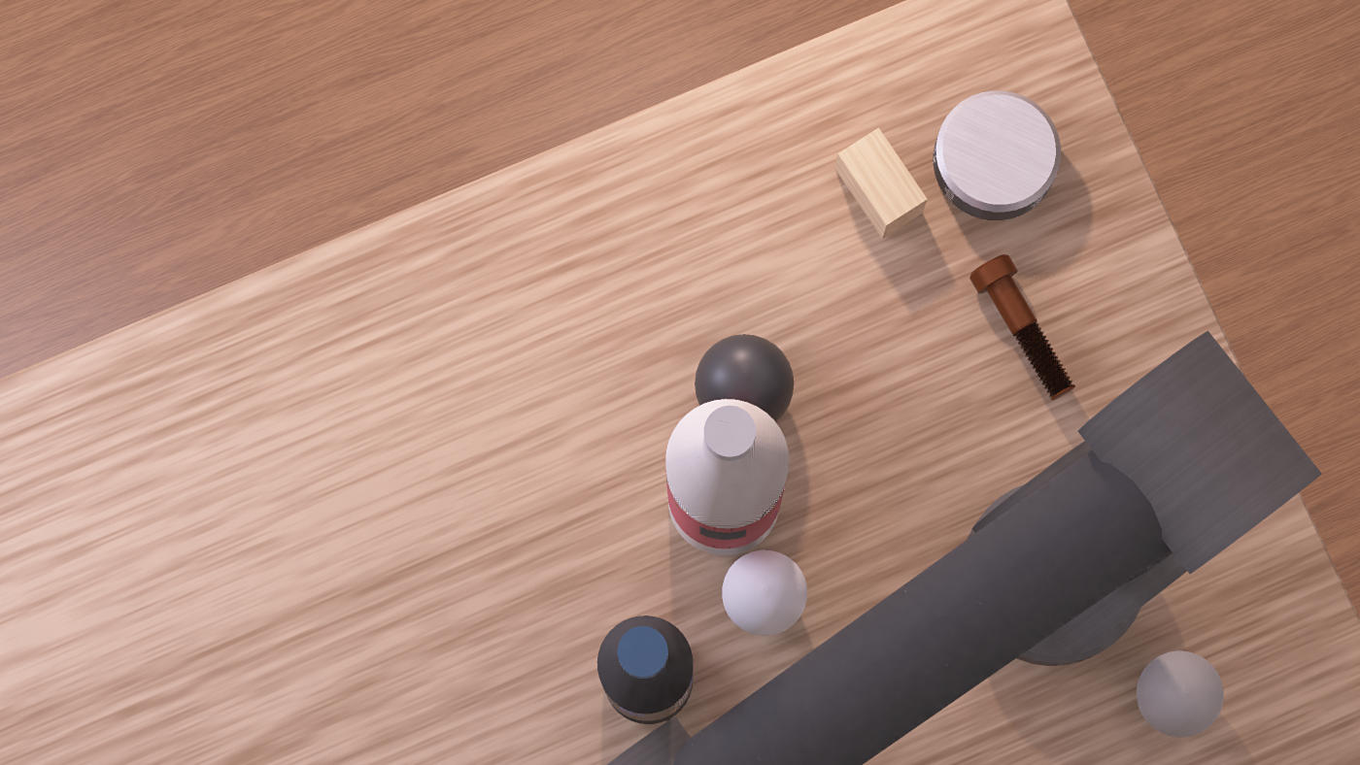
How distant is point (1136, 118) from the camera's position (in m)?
2.752

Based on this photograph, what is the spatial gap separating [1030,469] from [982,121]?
238 mm

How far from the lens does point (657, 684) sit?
180.0 cm

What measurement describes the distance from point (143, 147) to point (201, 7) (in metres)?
0.145

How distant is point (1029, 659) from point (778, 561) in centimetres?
18.0

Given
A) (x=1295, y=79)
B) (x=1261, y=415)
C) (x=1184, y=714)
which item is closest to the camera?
(x=1261, y=415)

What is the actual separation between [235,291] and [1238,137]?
1114 millimetres

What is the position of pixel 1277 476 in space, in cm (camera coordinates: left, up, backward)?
(-32.5, -5.1, -160.0)

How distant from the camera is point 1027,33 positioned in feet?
6.723

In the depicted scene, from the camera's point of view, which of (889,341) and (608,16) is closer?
(889,341)

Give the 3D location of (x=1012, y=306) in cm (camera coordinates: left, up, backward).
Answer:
(-22.5, 5.2, -199.0)

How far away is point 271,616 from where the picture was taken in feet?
6.501

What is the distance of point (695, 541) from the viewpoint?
1.954 metres

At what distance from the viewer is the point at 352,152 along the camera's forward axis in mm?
2749

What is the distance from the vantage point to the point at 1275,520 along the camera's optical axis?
199.0cm

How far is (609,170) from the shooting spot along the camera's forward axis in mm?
2033

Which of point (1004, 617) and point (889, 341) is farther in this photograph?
point (889, 341)

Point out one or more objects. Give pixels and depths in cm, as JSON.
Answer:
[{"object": "block", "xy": [880, 182], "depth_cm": 198.9}]
